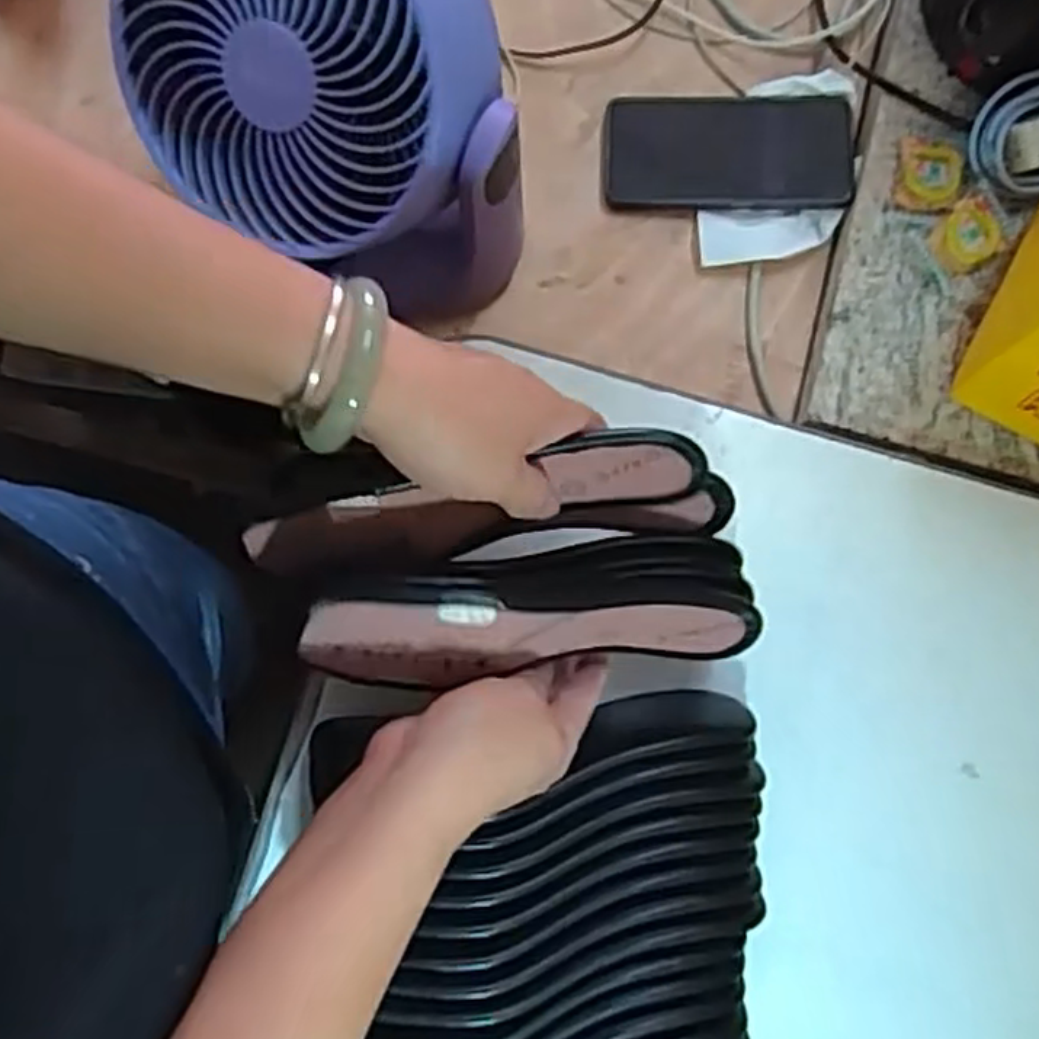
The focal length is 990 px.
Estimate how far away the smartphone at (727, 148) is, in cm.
64.6
